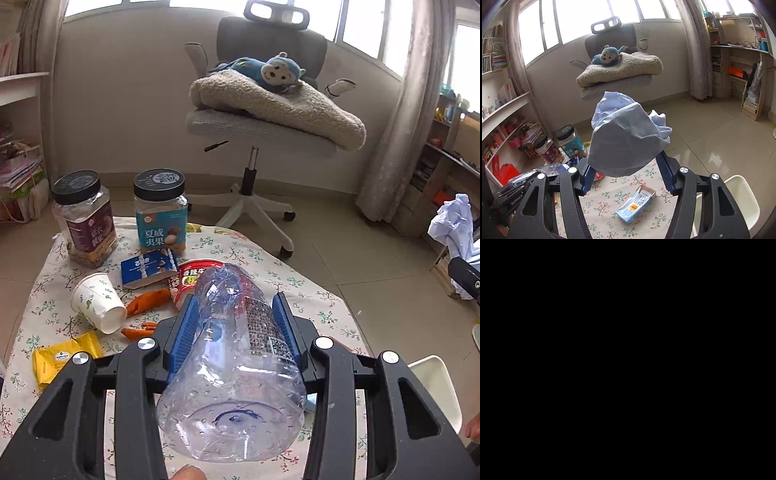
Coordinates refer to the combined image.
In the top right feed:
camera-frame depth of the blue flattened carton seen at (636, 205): 23.9 centimetres.
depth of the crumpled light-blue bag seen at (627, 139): 7.3 centimetres.
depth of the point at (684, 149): 70.8 centimetres.
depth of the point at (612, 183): 35.2 centimetres.
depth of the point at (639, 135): 7.5 centimetres.
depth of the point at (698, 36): 78.5 centimetres.
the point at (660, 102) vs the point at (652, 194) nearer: The point at (652, 194).
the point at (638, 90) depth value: 131.8 centimetres.
